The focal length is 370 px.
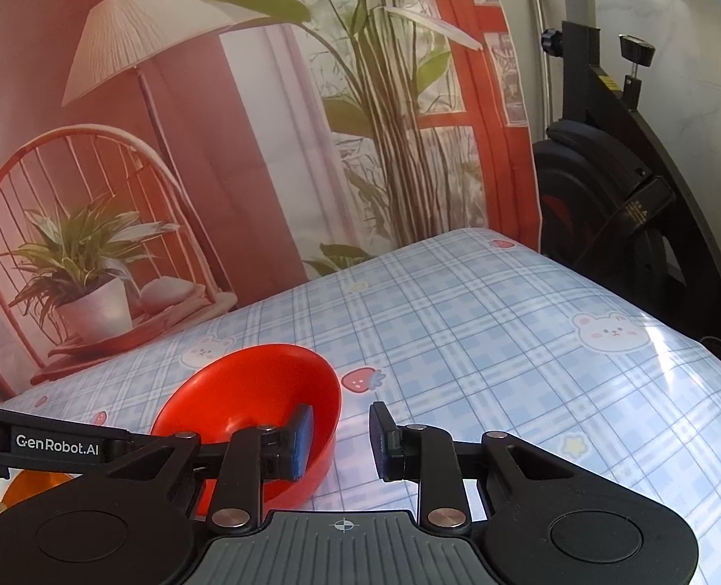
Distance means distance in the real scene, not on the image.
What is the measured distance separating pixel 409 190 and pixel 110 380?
0.454 meters

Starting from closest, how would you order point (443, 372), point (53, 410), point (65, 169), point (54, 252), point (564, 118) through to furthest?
1. point (443, 372)
2. point (53, 410)
3. point (65, 169)
4. point (54, 252)
5. point (564, 118)

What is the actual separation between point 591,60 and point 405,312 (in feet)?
1.638

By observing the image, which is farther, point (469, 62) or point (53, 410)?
point (469, 62)

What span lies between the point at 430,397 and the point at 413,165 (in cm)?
35.3

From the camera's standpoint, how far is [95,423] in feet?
0.930

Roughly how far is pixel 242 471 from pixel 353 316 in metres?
0.253

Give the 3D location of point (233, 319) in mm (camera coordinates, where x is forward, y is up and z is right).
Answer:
(382, -28, -138)

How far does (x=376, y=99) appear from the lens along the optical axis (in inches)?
16.73

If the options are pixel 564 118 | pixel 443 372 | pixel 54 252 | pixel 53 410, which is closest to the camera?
pixel 443 372

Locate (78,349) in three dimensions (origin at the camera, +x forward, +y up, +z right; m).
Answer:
(0.480, -0.085, -0.473)

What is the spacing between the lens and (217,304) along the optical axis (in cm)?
51.9

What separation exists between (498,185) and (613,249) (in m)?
0.209

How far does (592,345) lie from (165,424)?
276 mm

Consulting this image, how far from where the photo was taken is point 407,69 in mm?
410

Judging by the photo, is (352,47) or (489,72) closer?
(352,47)

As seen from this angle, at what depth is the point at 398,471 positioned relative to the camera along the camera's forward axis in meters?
0.091

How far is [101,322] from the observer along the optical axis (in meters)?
0.466

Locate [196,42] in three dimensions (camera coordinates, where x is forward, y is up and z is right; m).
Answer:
(0.337, 0.309, -0.191)

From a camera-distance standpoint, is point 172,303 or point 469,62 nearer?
point 469,62

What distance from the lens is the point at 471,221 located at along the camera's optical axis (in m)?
0.522

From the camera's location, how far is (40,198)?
359 millimetres

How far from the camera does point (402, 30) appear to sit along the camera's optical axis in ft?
1.253
